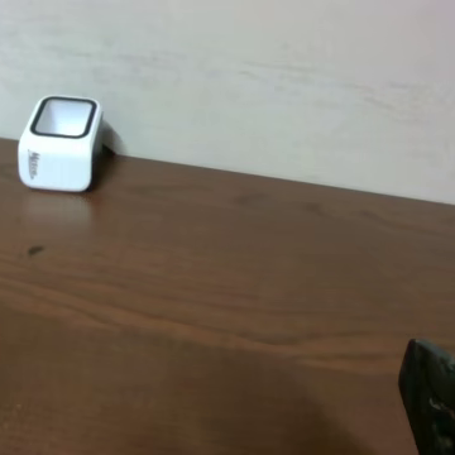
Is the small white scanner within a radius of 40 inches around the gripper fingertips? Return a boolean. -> True
